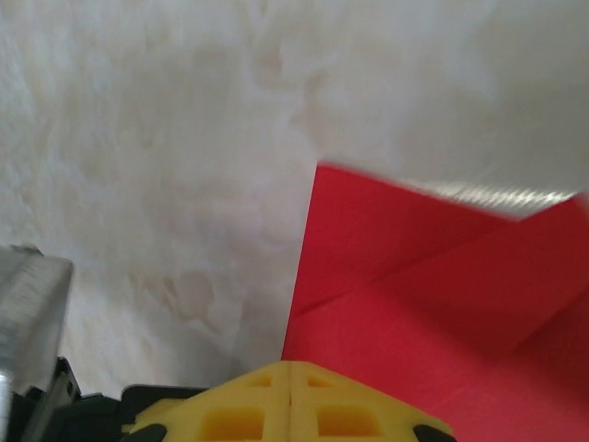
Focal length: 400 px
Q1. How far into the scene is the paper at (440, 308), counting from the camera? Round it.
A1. That's 4 inches.

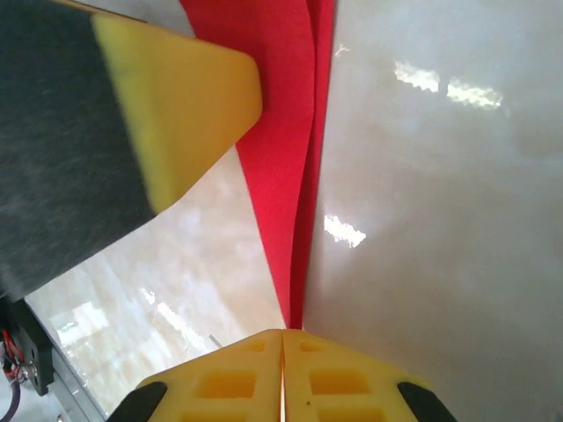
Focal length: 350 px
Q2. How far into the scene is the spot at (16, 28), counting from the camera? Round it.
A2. That's 2 inches.

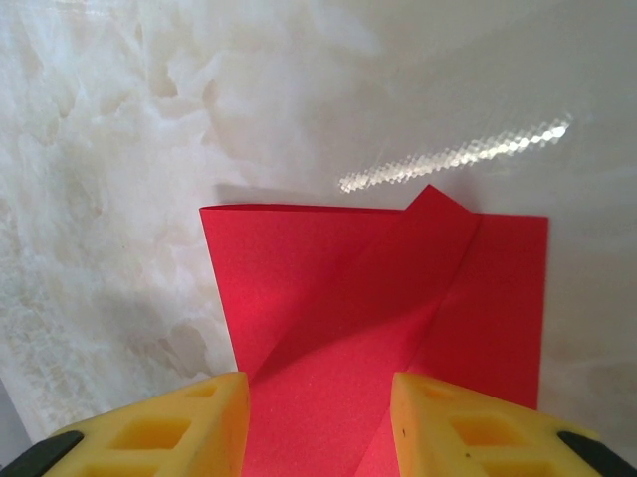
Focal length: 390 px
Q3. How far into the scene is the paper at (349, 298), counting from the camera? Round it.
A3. That's 4 inches.

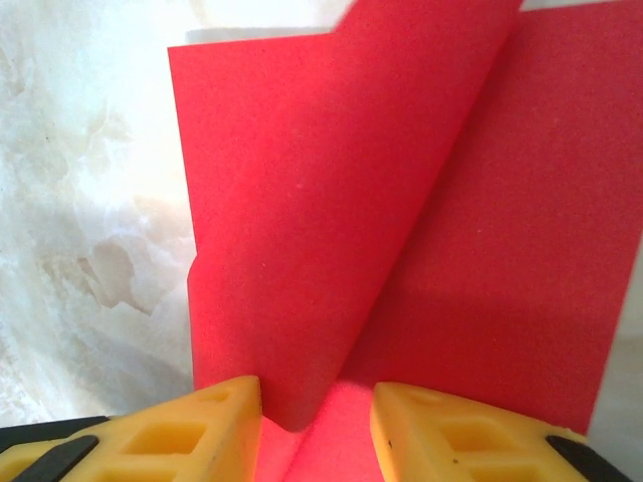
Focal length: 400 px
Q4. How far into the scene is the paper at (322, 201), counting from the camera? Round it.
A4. That's 3 inches.

